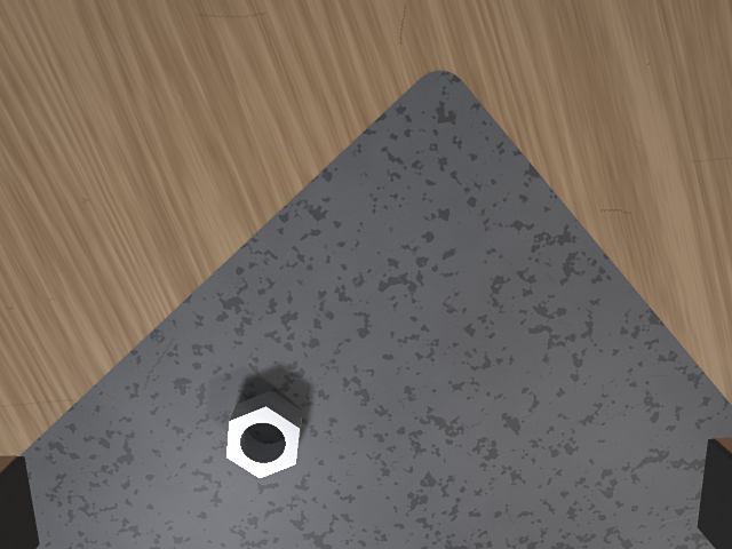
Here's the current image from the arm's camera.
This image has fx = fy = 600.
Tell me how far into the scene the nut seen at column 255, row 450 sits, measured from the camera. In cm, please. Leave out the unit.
23.0
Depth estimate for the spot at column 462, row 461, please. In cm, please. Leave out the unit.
24.0
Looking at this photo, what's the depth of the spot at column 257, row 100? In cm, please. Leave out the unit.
20.3
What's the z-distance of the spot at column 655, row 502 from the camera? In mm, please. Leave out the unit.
246
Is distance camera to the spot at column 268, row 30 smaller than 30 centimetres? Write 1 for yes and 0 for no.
1
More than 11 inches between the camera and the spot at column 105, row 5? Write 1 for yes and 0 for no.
0
